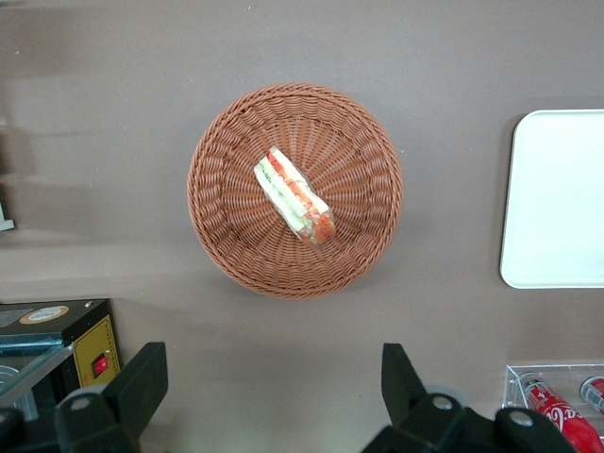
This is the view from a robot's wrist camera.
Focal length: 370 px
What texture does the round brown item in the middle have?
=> A woven wicker texture
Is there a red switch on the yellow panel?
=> Yes, there is a red switch on the yellow panel.
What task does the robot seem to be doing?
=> It seems to be handling food, perhaps moving a sandwich into or out of a basket.
How far away from the viewer does the spot seen at x=218, y=170 sit? In centimeters, please.
=> approximately 52.7 cm
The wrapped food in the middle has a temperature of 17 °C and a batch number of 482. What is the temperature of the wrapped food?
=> The wrapped food is at 17 °C.
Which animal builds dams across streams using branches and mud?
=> The beaver builds dams across streams using branches and mud.
